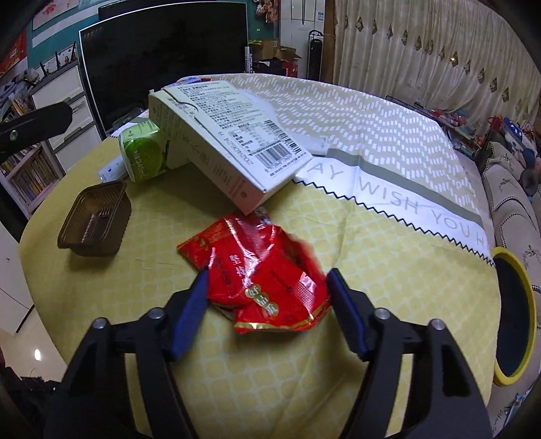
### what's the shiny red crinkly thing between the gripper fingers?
a red foil packet

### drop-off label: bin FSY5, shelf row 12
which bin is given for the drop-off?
bin FSY5

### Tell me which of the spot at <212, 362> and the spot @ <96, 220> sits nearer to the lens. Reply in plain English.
The spot at <212, 362> sits closer.

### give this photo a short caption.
a robot gripper reaches for a packet on a cluttered tabletop.

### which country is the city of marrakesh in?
morocco

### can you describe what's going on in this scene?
a black gripper is reaching toward some items on a table with a patterned cloth. around the table there's a dark screen, shelves, curtains and some seating, so it looks like a lived-in room.

